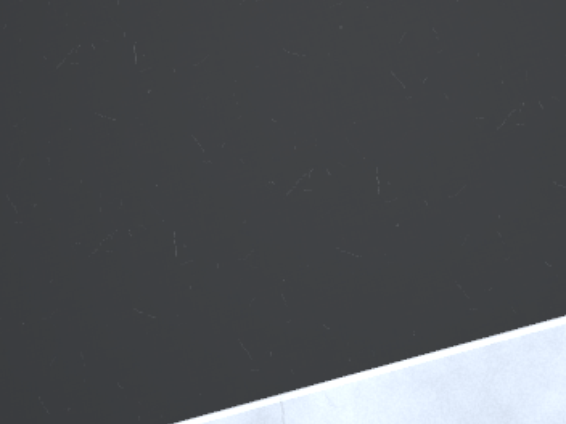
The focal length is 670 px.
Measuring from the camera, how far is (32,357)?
108.5cm

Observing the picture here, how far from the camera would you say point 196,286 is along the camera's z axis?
102.8 cm

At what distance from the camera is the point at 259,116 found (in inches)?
41.15

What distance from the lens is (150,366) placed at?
3.371ft

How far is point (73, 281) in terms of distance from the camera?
1087 millimetres

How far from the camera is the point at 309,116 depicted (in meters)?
1.02

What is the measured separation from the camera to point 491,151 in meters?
0.93
